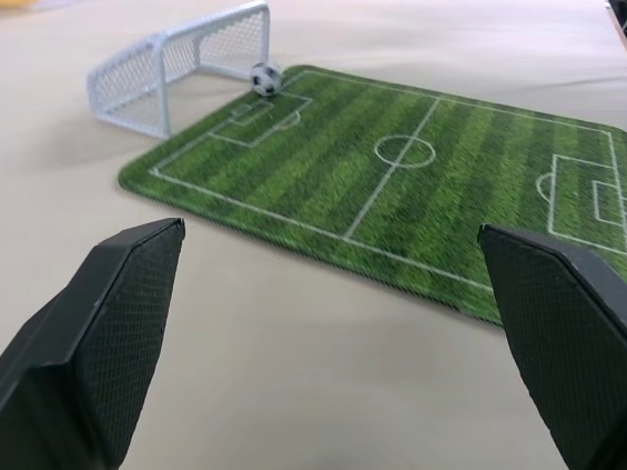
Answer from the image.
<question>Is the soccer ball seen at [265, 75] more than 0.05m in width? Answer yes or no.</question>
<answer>No.</answer>
